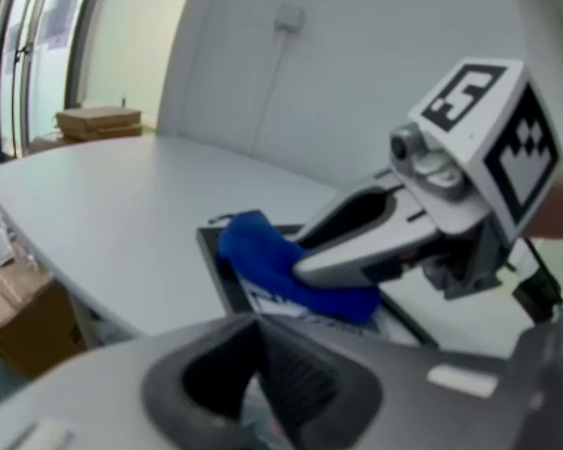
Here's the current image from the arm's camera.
> Say which is more distant from the camera: the spot at pixel 379,186 or the spot at pixel 250,96.
1: the spot at pixel 379,186
2: the spot at pixel 250,96
2
> Where along the depth axis is the spot at pixel 408,251, counting from the camera?
1: 10.7 cm
2: 3.9 cm
3: 6.4 cm
1
> Can you tell me which is farther away, the spot at pixel 180,259 or the spot at pixel 211,198?
1: the spot at pixel 211,198
2: the spot at pixel 180,259
1
> I'm wondering how far the spot at pixel 180,259 is from the spot at pixel 379,186.
1: 32.2 cm
2: 17.4 cm
2
> whether the spot at pixel 303,121 is farther from the viewer than the spot at pixel 309,234
1: Yes
2: No
1
> What distance is there between the spot at pixel 250,96 and the spot at pixel 408,251?
1: 67.1 cm
2: 103.5 cm
1
> Estimate the real-world distance between the spot at pixel 303,121 and the spot at pixel 211,198.
1: 100.6 cm
2: 70.4 cm
3: 49.2 cm
3
